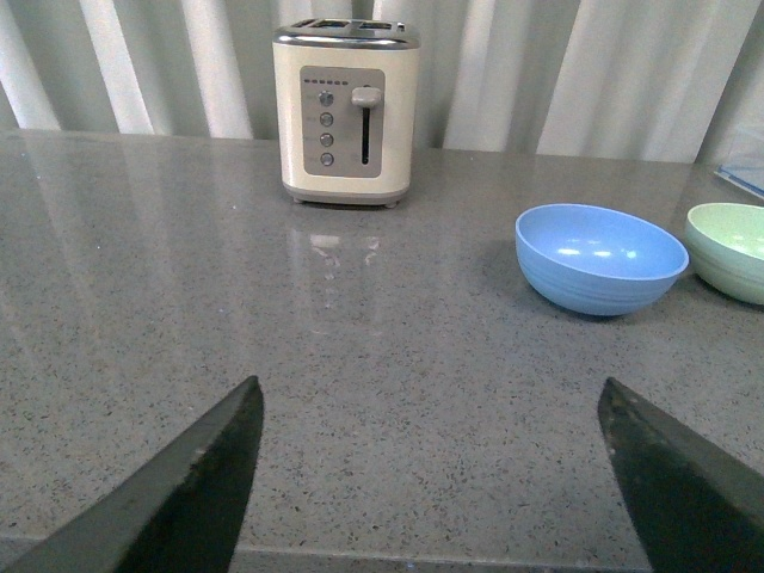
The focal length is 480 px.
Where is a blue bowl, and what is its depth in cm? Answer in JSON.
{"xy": [601, 262], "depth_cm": 43.4}
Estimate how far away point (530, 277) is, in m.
0.382
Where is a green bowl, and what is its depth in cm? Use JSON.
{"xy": [735, 277], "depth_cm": 39.6}
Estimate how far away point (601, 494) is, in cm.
24.9
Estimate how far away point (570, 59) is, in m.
0.709
